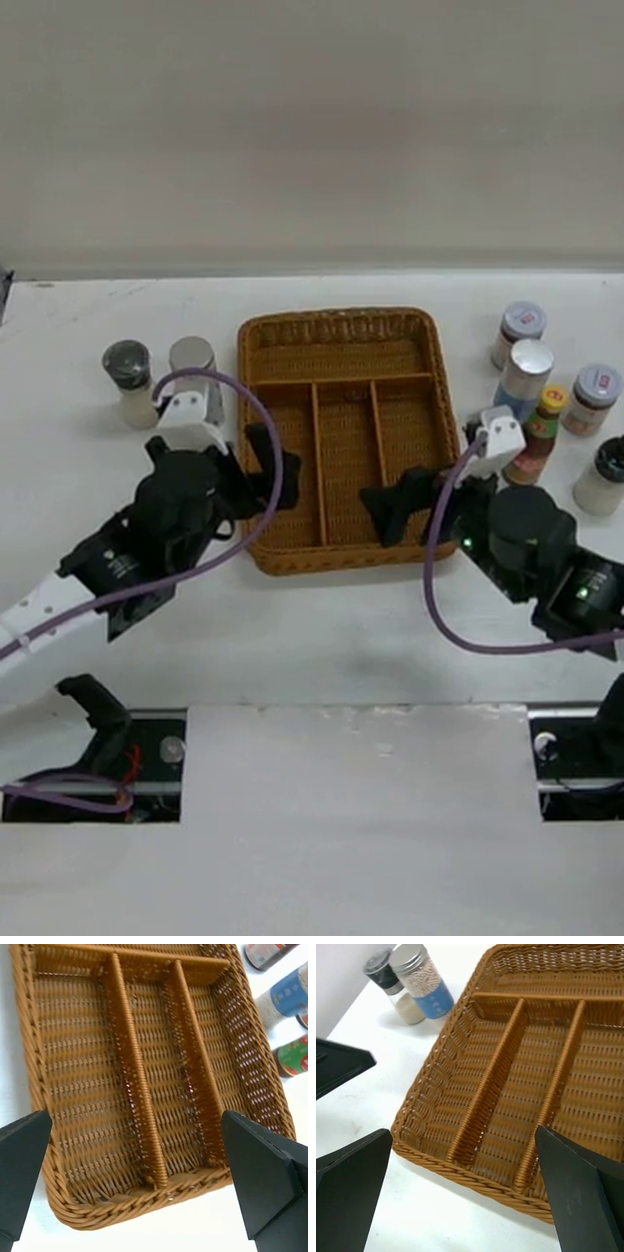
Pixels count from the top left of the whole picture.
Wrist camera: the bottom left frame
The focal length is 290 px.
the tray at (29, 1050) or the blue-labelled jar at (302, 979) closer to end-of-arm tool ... tray
